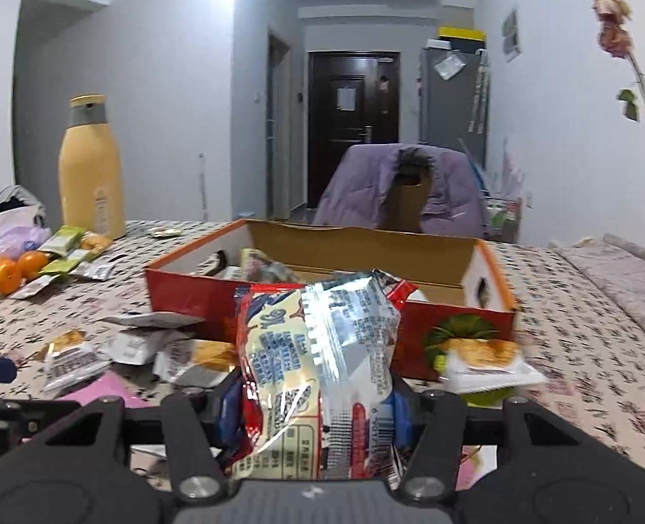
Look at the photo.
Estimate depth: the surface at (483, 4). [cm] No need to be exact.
approximately 257 centimetres
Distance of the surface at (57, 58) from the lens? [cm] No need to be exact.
approximately 282 centimetres
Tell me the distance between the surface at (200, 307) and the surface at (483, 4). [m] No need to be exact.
approximately 3.55 metres
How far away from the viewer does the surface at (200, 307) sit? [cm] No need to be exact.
approximately 33 centimetres
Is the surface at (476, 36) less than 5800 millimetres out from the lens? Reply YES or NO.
YES
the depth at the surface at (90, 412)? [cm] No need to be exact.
approximately 7 centimetres
